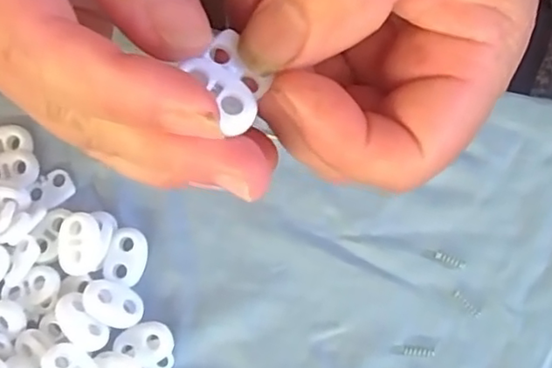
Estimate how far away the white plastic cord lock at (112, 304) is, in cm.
20.9
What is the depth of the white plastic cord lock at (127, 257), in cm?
21.6
